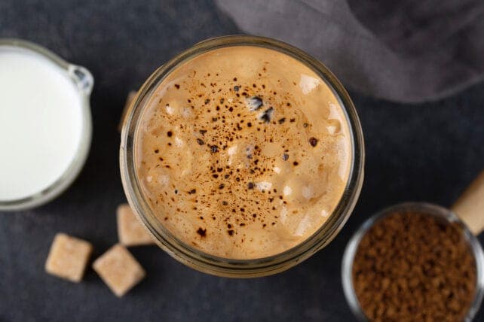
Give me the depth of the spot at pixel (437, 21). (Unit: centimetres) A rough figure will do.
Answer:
37 cm
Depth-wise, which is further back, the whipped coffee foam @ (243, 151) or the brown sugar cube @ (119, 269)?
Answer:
the brown sugar cube
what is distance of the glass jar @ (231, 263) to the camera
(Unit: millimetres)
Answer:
327 mm
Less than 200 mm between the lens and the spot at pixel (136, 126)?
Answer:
nope
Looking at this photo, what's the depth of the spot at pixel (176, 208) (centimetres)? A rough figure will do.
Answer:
33 cm
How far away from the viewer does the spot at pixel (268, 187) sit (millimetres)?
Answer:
331 mm
